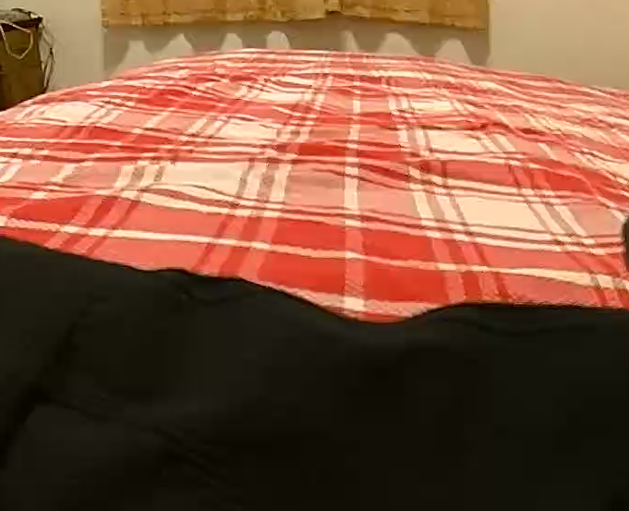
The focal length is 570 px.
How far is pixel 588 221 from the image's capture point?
0.301 metres

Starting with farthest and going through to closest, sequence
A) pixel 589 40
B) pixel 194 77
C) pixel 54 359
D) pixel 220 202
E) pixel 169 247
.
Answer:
pixel 589 40 → pixel 194 77 → pixel 220 202 → pixel 169 247 → pixel 54 359

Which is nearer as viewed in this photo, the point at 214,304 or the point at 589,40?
the point at 214,304

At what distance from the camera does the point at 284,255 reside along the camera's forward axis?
22.7 cm

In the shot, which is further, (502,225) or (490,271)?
(502,225)

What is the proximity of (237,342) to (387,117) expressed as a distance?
1.419ft

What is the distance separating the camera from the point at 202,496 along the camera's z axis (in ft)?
0.331

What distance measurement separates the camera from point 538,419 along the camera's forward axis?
0.131 metres

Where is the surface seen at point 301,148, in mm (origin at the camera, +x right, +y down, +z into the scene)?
(-8, -76, 392)

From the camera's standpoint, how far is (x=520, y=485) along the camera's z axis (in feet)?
0.384

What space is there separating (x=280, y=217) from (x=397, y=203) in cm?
7.1

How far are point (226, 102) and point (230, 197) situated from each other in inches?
11.80

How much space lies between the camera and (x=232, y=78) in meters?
0.718

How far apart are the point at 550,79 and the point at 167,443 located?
1.449m

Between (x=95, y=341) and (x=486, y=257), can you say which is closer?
(x=95, y=341)

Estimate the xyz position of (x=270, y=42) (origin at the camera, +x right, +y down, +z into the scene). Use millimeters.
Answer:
(-163, -927, 2309)

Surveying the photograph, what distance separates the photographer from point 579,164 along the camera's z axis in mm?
435

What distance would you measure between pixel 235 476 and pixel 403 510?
0.036 metres

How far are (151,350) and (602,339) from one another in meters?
0.128

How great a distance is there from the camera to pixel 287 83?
0.724 metres

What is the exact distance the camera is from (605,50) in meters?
2.150

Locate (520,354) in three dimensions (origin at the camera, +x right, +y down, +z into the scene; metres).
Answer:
(0.057, 0.024, 0.146)

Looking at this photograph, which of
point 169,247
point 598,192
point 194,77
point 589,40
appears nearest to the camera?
point 169,247
